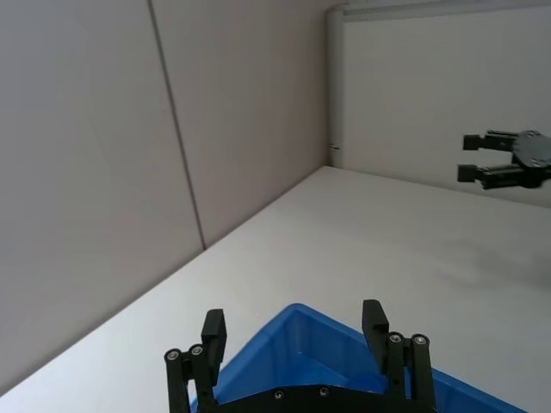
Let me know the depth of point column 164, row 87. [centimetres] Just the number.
45.9
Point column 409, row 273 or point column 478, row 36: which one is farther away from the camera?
point column 478, row 36
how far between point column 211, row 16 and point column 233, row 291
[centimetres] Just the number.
40.3
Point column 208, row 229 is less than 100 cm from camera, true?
Yes
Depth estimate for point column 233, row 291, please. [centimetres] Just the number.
49.3
